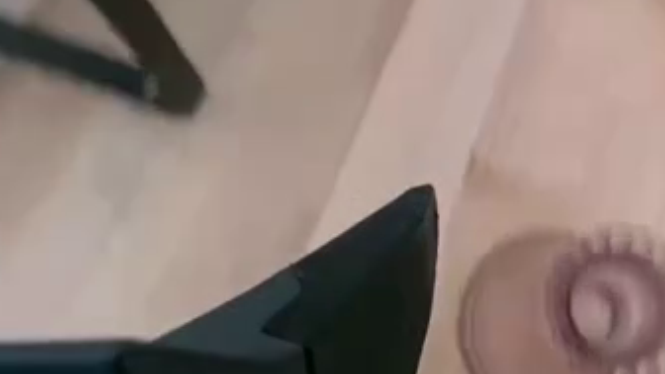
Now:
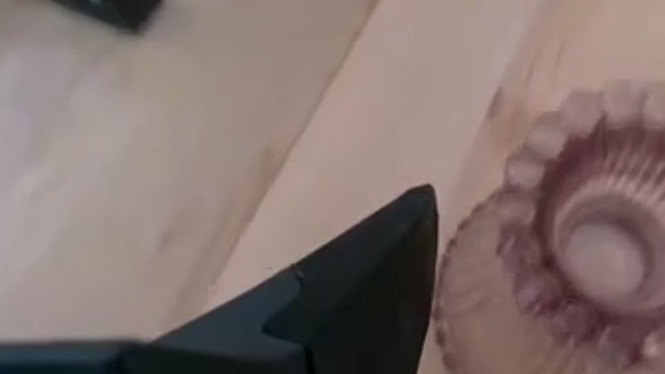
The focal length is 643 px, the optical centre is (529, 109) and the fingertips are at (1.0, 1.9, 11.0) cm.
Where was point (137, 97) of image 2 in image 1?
[195, 172]
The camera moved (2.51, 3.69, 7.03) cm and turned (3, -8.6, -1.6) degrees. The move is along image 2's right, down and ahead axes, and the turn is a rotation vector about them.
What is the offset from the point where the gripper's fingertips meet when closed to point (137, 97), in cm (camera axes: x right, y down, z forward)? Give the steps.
Match in image 1: (195, 172)
Lens distortion: small
Without the rotation = (195, 172) rotated by (-3, 8.6, 1.6) degrees = (306, 194)
Shift in x = 306 − 137 = 169 px
Pixels from centre = 306 − 529 = -223 px
Depth = (focal length × move right − pixels from centre × move ahead) ÷ shift = (643 × 2.51 − (-223) × 7.03) ÷ 169 = (1613.93 − (-1567.69)) ÷ 169 = 3181.62 ÷ 169 = 18.8 cm
Right of the camera = (x − centre x) × depth ÷ focal length = (137 − 529) × 18.8 ÷ 643 = -11.5 cm
Down from the camera = (y − centre y) × depth ÷ focal length = (97 − 109) × 18.8 ÷ 643 = -0.4 cm
From the fingertips = (right, down, depth) − fingertips = (-11.5, -0.4, 18.8) − (1.0, 1.9, 11.0) = (-12.5, -2.3, 7.8) cm
If I closed now, would that point be between the fingertips? no
